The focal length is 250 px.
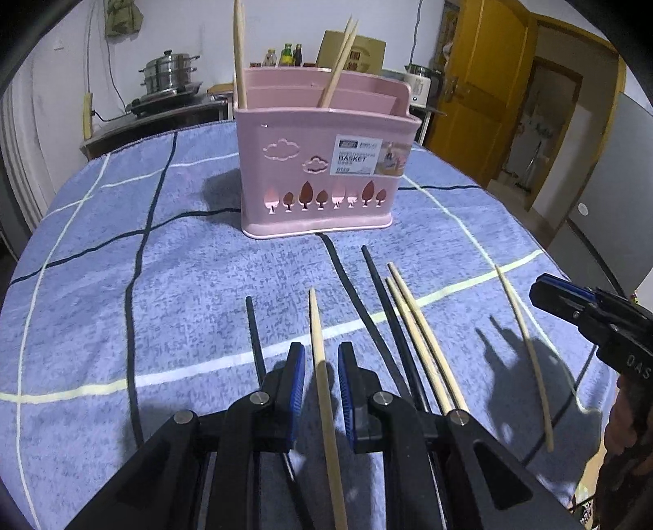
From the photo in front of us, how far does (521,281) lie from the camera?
21.4cm

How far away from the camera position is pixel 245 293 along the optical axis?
168 millimetres

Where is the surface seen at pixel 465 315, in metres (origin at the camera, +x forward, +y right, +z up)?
(0.177, 0.114, -0.024)

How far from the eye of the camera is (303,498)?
92mm

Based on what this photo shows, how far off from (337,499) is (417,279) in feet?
0.55

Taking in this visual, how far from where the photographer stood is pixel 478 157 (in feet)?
4.62

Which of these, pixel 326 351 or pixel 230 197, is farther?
pixel 230 197

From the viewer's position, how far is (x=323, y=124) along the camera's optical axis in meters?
0.15

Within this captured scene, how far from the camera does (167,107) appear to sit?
2.309 feet

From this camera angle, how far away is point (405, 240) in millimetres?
223

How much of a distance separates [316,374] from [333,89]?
0.684ft

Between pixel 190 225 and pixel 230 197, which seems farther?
pixel 230 197

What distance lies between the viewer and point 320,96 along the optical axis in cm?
16.2

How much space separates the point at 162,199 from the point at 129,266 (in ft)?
0.35

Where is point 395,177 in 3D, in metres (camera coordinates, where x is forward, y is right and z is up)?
(0.199, 0.063, 0.094)

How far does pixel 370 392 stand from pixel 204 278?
0.469 feet

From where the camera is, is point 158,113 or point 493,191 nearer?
point 158,113

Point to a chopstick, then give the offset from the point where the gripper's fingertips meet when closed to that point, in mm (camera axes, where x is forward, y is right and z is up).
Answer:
[323, 367], offset (11, 0, -13)
